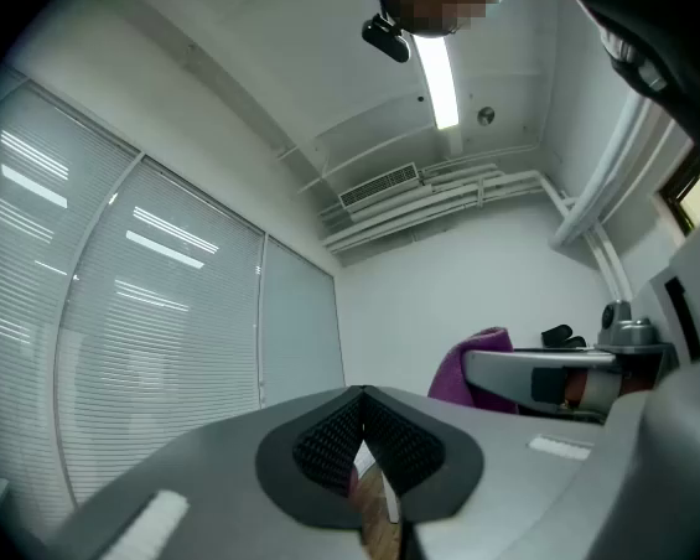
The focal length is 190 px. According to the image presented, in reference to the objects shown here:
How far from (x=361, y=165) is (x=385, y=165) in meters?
0.30

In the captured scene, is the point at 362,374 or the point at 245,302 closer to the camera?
the point at 245,302

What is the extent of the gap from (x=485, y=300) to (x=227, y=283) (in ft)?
7.32

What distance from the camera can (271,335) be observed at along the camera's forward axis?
1.28 metres

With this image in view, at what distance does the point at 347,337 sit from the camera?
2.16 m

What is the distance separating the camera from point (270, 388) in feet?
3.63

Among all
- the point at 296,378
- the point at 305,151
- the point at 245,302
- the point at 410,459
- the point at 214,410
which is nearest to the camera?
the point at 410,459

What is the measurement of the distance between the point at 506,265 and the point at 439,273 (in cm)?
75.4

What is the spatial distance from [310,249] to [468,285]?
1737mm

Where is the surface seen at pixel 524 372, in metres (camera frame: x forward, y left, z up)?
(0.070, -0.094, -0.049)

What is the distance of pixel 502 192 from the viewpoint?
1648mm

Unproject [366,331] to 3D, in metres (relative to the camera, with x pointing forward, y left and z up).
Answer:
(2.096, -0.183, -0.595)

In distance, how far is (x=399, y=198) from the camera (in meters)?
1.98

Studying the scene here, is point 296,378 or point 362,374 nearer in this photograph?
point 296,378

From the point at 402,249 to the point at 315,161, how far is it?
149.3 cm

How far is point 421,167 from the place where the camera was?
211.7 cm

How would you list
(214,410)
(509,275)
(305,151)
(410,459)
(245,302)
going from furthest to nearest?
(305,151) → (509,275) → (245,302) → (214,410) → (410,459)

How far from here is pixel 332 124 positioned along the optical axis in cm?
162.0

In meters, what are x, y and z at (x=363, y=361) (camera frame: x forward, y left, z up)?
(1.971, -0.146, -0.910)

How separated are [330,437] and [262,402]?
4.262 ft

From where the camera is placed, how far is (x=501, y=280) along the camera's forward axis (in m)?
1.62

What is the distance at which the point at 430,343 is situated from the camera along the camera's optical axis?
1742mm

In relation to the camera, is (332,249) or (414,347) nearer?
(414,347)
